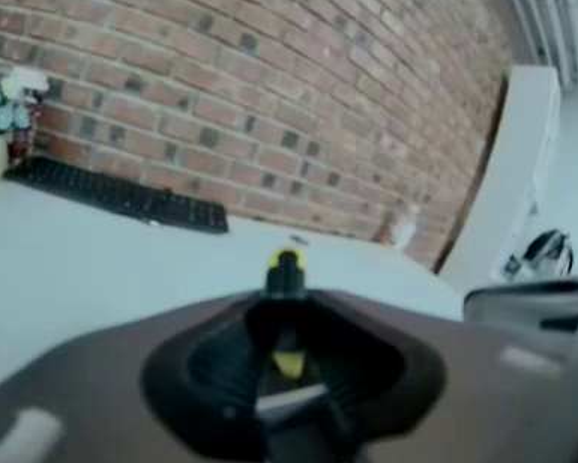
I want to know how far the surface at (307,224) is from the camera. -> 66.7 centimeters
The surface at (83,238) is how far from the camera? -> 24.8 centimeters
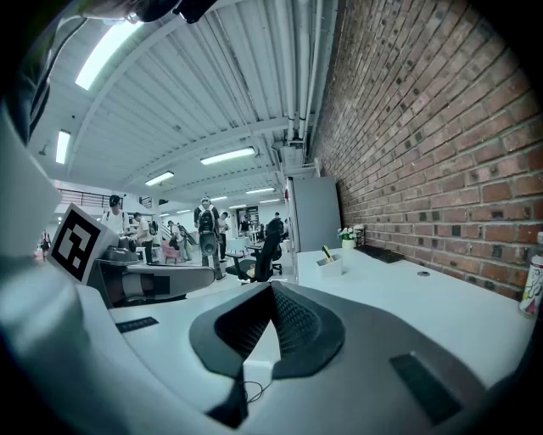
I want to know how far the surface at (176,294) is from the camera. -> 10.7 centimeters
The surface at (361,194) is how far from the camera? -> 92.5 centimeters
